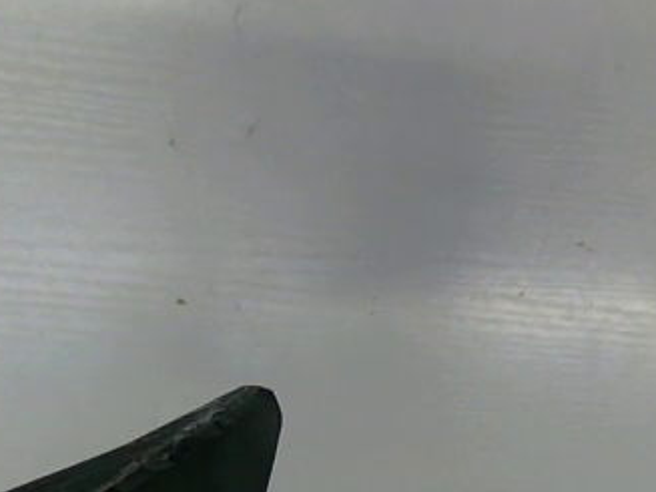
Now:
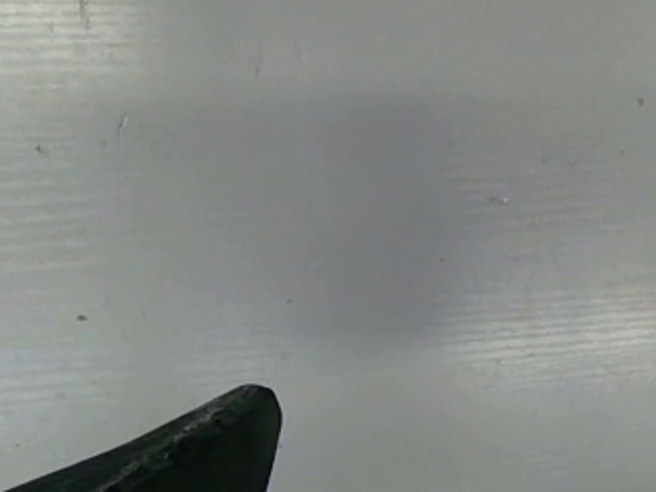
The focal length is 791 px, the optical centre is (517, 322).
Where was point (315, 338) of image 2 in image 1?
[388, 349]
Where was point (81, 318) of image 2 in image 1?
[177, 302]
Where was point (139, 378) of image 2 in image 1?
[219, 363]
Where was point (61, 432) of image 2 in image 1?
[139, 402]
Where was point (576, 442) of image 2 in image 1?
[608, 476]
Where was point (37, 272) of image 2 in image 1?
[145, 255]
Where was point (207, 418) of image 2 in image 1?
on the gripper
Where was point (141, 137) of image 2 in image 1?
[263, 144]
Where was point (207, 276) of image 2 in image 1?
[300, 279]
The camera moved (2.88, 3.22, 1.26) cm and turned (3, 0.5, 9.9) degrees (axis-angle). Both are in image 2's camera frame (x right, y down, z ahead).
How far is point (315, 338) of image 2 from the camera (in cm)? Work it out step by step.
Same point in image 1: (388, 349)
Lens distortion: small
Corrected for the turn = (388, 349) rotated by (-3, -0.5, -9.9) degrees = (391, 413)
Shift in x = 391 - 315 = 76 px
Pixels from centre = 391 - 517 = -126 px
Depth = (focal length * move right - pixels from centre * move ahead) / shift = (791 * 2.88 - (-126) * 1.26) / 76 = (2278.08 - (-158.76)) / 76 = 2436.84 / 76 = 32.1 cm
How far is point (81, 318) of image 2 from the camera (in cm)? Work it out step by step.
Same point in image 1: (177, 302)
Lens distortion: small
Corrected for the turn = (177, 302) rotated by (-3, -0.5, -9.9) degrees = (173, 403)
Shift in x = 173 - 81 = 92 px
Pixels from centre = 173 - 517 = -344 px
Depth = (focal length * move right - pixels from centre * move ahead) / shift = (791 * 2.88 - (-344) * 1.26) / 92 = (2278.08 - (-433.44)) / 92 = 2711.52 / 92 = 29.5 cm
